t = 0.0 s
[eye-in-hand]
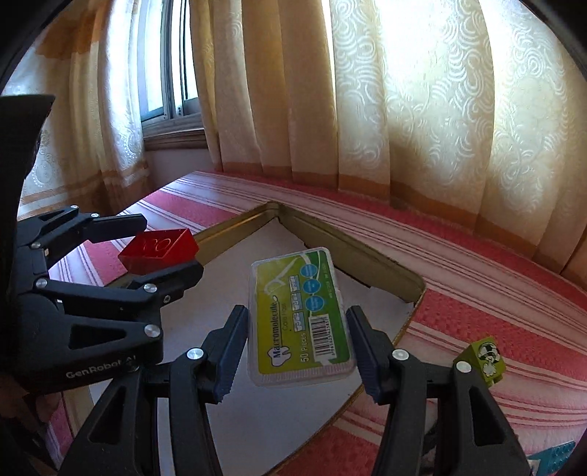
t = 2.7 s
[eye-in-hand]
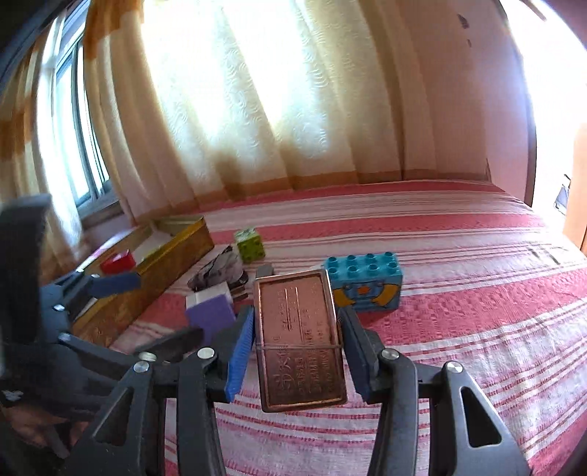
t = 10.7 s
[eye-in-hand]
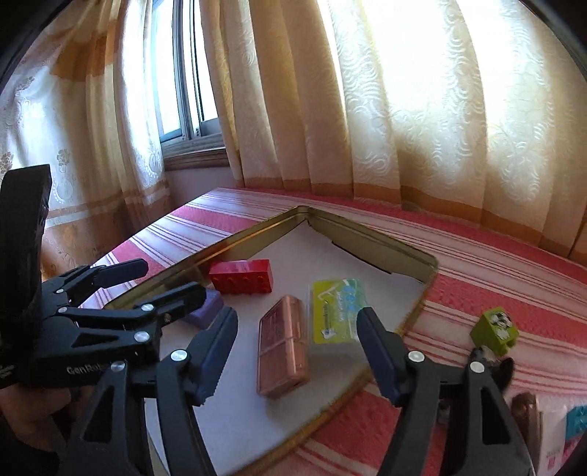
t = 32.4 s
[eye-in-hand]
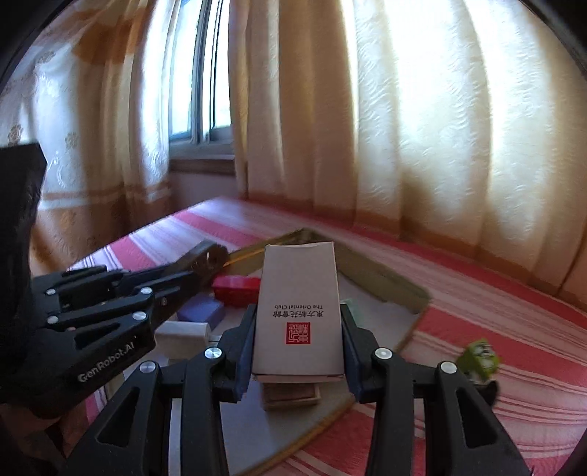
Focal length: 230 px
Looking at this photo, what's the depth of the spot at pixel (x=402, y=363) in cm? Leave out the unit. 6.9
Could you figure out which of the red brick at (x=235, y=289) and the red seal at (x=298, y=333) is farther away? red brick
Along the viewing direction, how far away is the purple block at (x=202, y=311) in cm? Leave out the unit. 20.4
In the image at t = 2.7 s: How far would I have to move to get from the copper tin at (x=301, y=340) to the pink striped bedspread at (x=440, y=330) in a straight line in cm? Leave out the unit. 12.2
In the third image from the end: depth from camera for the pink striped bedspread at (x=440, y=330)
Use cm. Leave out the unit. 14.5
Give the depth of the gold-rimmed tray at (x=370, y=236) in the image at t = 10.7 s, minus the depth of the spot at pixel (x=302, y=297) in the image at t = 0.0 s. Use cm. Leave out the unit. 12.3
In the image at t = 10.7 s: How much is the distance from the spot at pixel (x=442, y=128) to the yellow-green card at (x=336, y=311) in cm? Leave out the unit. 32.5
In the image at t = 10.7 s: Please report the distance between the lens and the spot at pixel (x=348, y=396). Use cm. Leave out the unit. 11.5
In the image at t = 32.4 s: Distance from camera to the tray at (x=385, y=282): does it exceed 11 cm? Yep
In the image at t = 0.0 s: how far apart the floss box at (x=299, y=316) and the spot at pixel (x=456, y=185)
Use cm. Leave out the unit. 32.1
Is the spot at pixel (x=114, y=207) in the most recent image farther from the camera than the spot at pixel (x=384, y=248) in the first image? Yep
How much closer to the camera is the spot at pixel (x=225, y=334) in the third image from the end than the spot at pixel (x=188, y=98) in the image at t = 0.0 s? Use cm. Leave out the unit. 52.7
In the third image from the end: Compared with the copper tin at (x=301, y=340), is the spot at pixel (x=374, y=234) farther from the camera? Yep
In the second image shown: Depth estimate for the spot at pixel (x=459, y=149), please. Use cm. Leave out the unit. 38.0
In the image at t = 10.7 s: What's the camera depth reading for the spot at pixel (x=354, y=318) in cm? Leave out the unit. 16.4
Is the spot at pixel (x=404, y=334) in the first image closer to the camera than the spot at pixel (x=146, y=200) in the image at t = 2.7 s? Yep
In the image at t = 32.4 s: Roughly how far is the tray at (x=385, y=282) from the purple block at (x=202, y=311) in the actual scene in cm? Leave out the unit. 19.8
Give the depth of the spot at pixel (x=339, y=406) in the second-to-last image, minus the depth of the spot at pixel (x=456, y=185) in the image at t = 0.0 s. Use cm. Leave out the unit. -15.2
